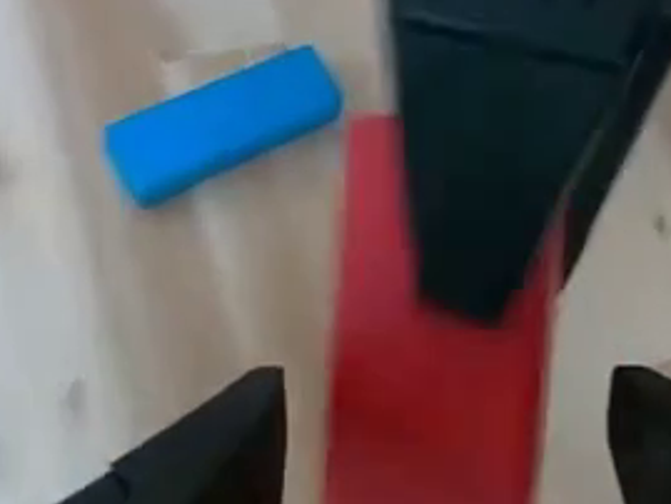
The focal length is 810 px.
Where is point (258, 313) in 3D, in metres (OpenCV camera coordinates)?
(-0.024, 0.019, 0.256)

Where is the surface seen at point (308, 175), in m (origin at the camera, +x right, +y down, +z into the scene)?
(-0.009, -0.026, 0.274)

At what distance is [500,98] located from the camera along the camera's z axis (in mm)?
91

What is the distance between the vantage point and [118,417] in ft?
0.779

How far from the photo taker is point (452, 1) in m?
0.090

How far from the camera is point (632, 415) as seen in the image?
9.6 centimetres

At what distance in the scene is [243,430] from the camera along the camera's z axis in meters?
0.084

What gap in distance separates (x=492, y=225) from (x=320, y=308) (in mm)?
169

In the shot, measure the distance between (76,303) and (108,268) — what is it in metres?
0.014

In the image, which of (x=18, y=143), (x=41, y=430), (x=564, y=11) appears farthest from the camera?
(x=18, y=143)

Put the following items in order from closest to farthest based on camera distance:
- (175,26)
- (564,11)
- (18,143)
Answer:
(564,11) < (18,143) < (175,26)

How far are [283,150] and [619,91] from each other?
0.194 metres

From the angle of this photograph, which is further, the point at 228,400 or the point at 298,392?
the point at 298,392

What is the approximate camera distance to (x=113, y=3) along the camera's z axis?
0.907ft

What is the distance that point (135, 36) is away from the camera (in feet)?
0.901

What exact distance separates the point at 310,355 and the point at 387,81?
0.104 m

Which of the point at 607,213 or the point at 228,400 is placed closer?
the point at 228,400

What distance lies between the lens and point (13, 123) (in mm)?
257

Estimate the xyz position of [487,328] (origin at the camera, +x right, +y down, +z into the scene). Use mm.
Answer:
(19, 10, 101)

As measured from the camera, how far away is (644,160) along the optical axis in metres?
0.306

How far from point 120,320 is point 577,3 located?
0.189 m
